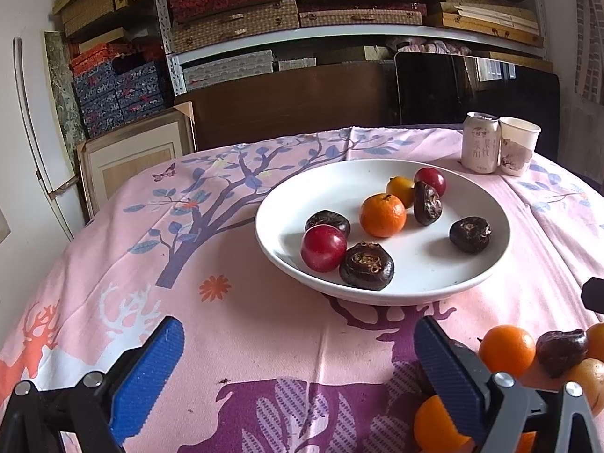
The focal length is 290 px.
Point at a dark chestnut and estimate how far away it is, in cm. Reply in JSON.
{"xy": [366, 266], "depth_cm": 21.1}
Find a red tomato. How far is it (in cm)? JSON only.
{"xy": [324, 243], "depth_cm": 22.5}
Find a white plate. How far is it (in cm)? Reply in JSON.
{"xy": [433, 271], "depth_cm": 22.5}
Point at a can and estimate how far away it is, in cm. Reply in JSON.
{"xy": [480, 150], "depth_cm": 36.2}
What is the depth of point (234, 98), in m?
1.08
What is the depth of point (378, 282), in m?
0.21
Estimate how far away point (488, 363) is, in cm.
14.1
